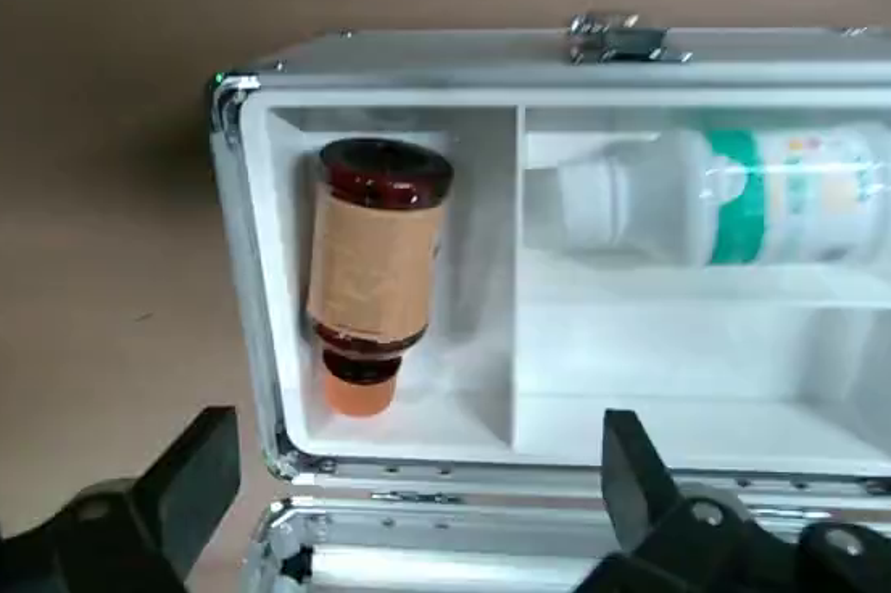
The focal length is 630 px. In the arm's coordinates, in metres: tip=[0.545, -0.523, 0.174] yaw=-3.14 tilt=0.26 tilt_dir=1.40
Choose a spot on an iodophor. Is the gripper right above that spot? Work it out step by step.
Iodophor: at (376, 258)
Where the gripper would land: (450, 258)
Gap right in the picture ≈ -0.020 m
Gap up in the picture ≈ 0.018 m
Picture right, in the arm's axes = (cos(yaw), sin(yaw)) = (cos(-3.14), sin(-3.14)) = (-1.000, -0.002)
Picture up, in the arm's axes = (-sin(yaw), cos(yaw)) = (0.002, -1.000)
Move = gap right · picture right + gap up · picture up = -0.020 · (-1.000, -0.002) + 0.018 · (0.002, -1.000) = (0.020, -0.018) m
Target = tip + move = (0.545, -0.523) + (0.020, -0.018) = (0.565, -0.541) m
Length of the move = √(0.020² + (-0.018)²) = 0.027 m
Lined up (within 0.02 m)? 0.027 ≥ 0.02, so no
